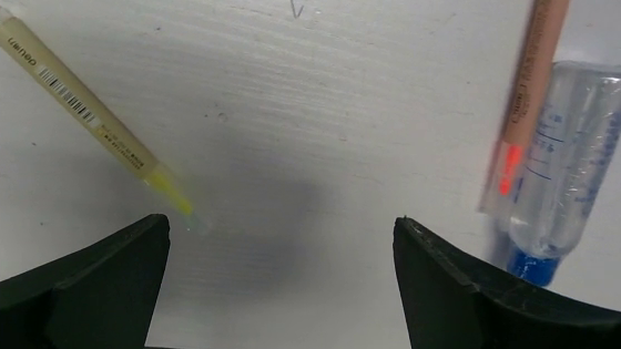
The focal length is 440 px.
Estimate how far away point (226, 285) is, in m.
0.222
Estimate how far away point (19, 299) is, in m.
0.076
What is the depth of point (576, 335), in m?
0.053
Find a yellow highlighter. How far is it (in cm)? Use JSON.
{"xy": [8, 29], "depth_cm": 15.6}
